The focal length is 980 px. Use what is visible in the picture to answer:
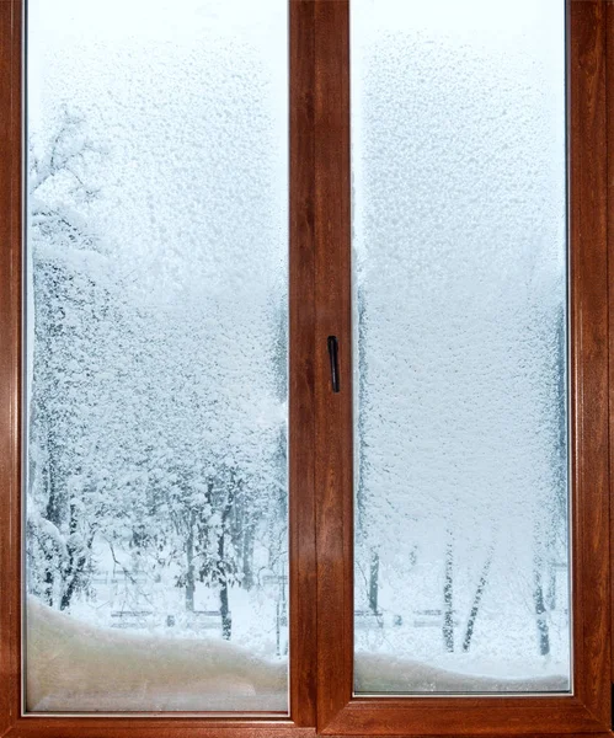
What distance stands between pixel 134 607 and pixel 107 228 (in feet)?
2.55

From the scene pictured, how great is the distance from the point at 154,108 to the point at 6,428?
72cm

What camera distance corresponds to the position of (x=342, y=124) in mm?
2010

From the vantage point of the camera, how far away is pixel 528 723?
1.97 m

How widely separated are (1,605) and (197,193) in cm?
93

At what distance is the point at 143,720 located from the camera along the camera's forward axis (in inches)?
77.6

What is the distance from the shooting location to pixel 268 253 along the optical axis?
2020mm

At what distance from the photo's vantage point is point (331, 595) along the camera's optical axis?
1.97 meters

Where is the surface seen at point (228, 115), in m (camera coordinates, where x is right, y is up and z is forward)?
(-0.16, 0.53, 2.03)

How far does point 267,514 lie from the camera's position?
200 cm

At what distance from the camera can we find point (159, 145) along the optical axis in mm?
2025

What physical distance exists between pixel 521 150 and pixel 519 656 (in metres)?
1.04

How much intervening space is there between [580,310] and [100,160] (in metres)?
1.03

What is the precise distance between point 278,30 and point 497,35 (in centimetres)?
46

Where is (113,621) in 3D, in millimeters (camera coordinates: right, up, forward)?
(-394, -516, 2000)

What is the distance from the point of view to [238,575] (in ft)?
6.57

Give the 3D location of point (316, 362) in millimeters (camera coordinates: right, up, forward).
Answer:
(20, 14, 1992)

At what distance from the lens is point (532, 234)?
2.03m
